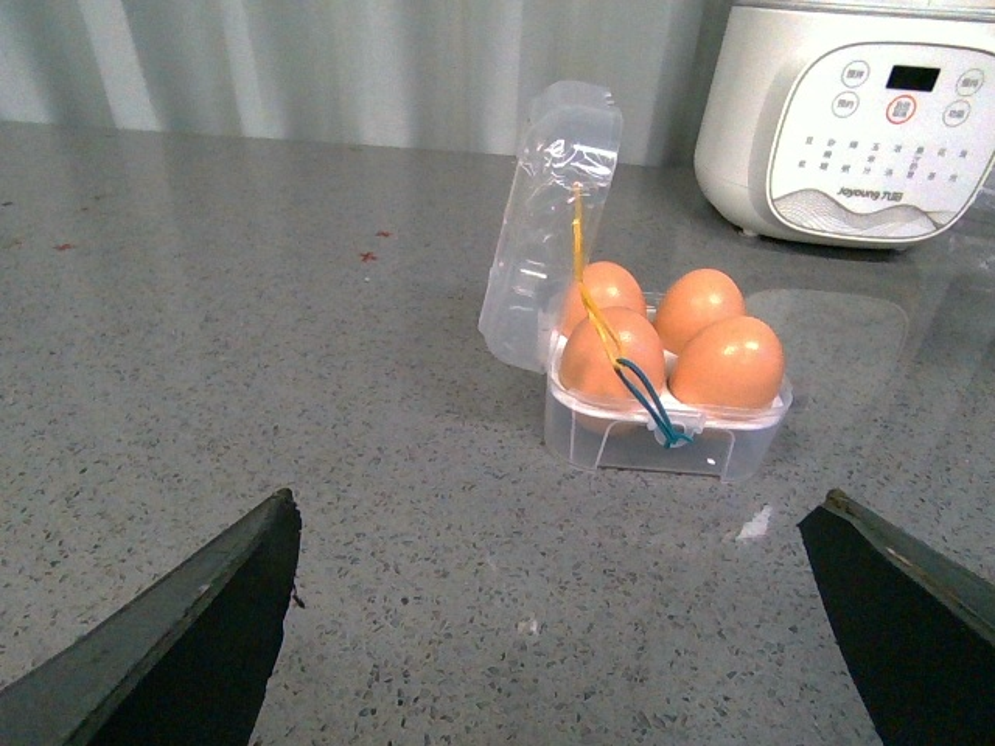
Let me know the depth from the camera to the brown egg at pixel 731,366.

about 9.2 inches

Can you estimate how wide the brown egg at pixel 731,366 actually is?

about 1.5 inches

